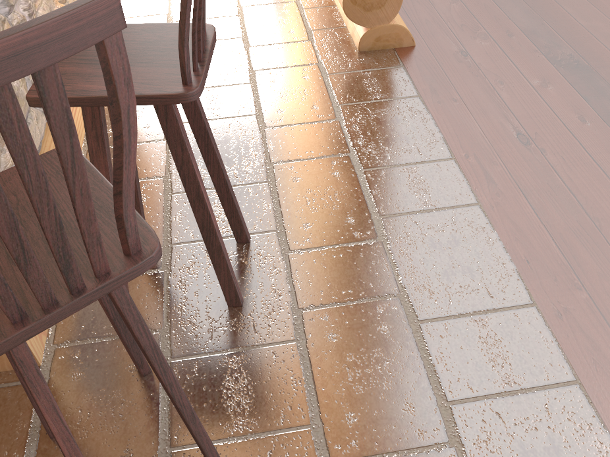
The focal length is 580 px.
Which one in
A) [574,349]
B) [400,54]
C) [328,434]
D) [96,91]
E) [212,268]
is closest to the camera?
[96,91]

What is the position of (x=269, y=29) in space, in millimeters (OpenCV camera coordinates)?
(-214, -1185, 3491)

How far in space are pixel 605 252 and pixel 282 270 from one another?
1186mm

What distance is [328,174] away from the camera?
2512 mm

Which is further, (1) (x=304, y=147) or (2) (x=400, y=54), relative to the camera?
(2) (x=400, y=54)

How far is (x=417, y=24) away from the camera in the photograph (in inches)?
137

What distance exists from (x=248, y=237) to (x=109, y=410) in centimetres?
79

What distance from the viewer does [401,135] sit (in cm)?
269

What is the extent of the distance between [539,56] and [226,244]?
2085 millimetres

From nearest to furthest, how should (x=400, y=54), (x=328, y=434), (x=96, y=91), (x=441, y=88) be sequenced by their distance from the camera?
(x=96, y=91), (x=328, y=434), (x=441, y=88), (x=400, y=54)

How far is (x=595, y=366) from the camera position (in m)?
1.80

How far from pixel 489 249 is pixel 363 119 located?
958mm

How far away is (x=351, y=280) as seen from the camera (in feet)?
6.83

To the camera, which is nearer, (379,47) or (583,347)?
(583,347)

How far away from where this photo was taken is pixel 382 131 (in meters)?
2.72

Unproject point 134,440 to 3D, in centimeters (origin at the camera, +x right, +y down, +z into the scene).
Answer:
(-49, 61, 168)

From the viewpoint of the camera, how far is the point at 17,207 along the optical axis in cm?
113

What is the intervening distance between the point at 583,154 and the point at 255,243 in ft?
4.90

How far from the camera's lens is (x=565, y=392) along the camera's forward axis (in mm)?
1746

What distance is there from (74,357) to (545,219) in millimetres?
1782

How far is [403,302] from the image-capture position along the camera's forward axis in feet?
6.58

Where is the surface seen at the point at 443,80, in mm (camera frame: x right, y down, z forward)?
(714, -765, 3023)
